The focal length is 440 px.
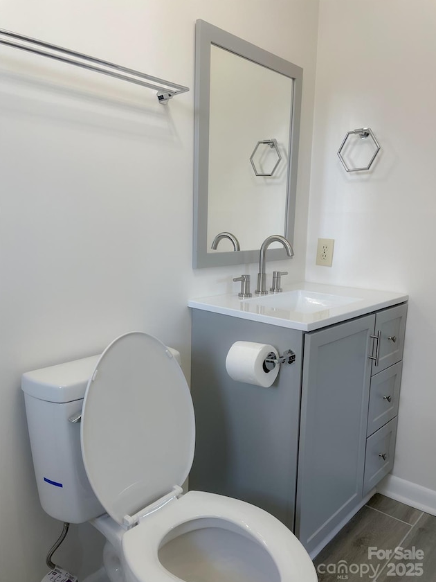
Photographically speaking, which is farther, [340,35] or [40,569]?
[340,35]

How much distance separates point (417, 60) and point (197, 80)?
0.89 meters

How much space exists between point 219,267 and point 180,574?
3.26 ft

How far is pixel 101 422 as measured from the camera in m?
1.08

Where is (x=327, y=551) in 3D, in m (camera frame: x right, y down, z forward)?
(0.39, 0.93, 1.59)

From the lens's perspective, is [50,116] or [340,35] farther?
[340,35]

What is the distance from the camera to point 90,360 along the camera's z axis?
1.23m

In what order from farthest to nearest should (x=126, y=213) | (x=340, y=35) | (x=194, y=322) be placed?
(x=340, y=35) → (x=194, y=322) → (x=126, y=213)

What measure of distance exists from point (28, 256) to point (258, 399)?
81cm

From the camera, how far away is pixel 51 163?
116cm

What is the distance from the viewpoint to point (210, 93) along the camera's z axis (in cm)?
155

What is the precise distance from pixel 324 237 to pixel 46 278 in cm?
131

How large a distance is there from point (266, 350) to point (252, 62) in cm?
111

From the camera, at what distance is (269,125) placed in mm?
1828

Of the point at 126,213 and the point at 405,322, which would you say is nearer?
the point at 126,213

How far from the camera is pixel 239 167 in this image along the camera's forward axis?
172 cm

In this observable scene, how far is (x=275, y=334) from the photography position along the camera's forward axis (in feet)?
4.47

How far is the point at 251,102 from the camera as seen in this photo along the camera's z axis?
173 cm

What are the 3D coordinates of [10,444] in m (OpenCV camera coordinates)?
(-0.54, 0.40, 1.17)

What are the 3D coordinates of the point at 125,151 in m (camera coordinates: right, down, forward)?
(-0.28, -0.42, 1.33)

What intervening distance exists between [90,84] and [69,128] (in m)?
0.14

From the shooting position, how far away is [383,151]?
1834 millimetres

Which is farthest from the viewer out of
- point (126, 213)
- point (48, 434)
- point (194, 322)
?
point (194, 322)
